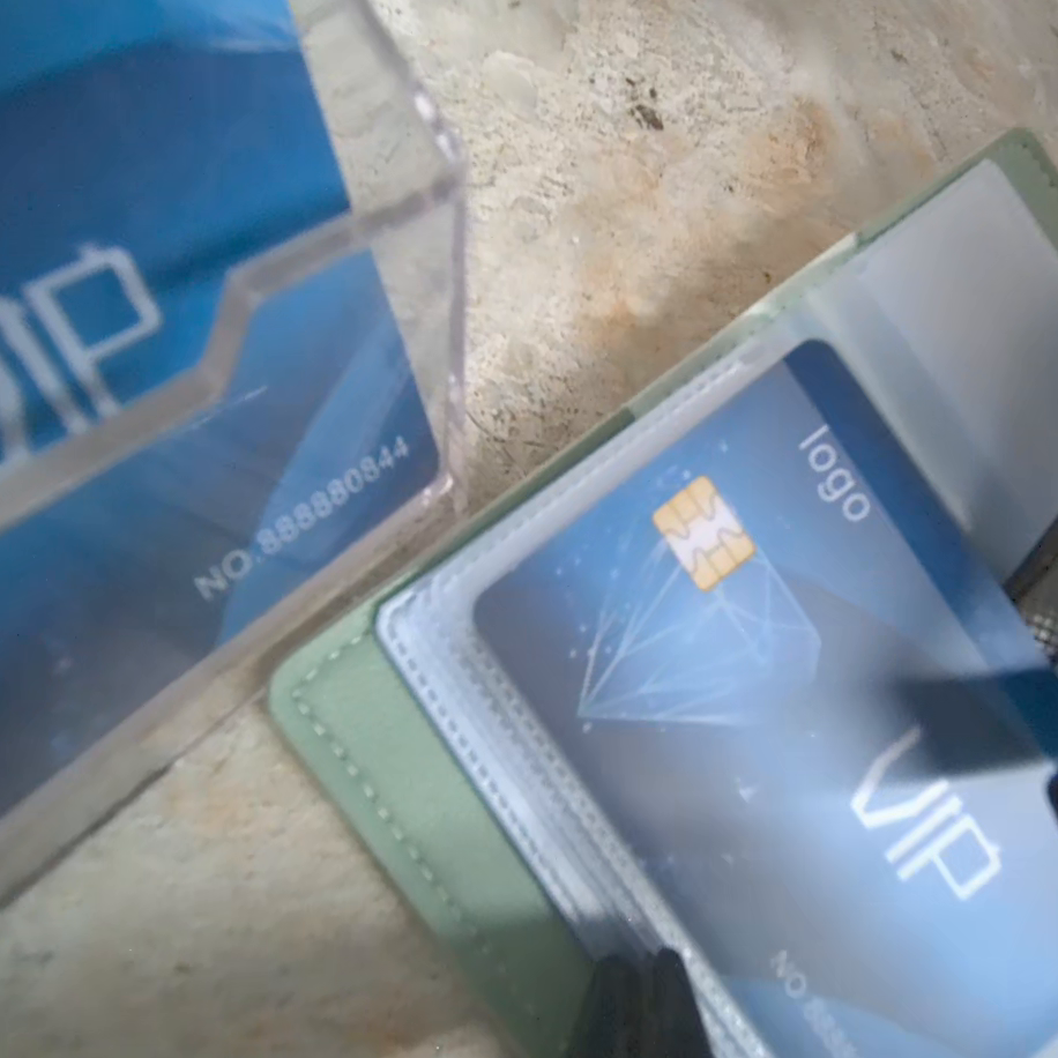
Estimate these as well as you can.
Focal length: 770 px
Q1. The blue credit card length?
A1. 8 cm.

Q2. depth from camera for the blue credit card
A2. 9 cm.

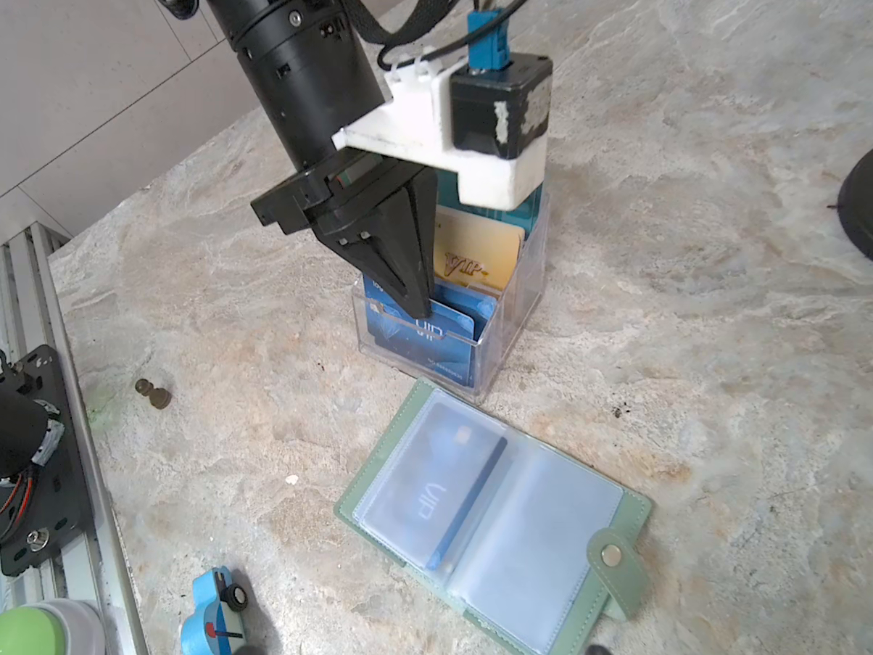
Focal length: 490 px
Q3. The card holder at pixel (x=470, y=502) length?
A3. 17 cm.

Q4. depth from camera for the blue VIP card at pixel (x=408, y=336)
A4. 33 cm.

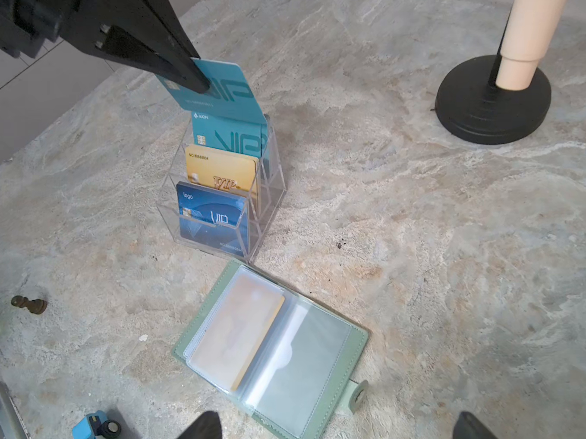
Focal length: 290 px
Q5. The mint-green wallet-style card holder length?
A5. 16 cm.

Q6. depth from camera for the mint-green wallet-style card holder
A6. 25 cm.

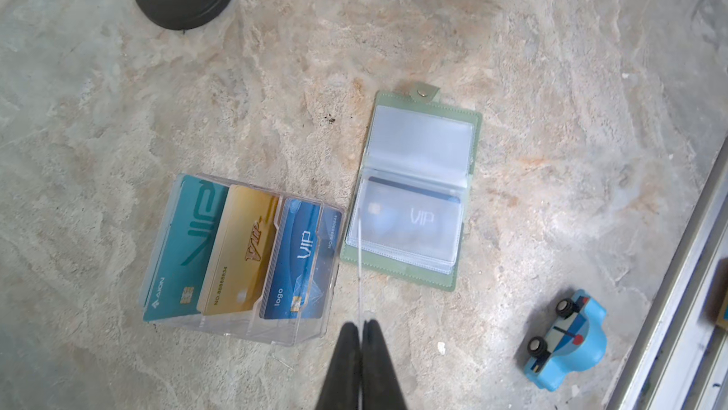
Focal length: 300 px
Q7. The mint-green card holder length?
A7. 17 cm.

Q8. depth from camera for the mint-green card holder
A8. 27 cm.

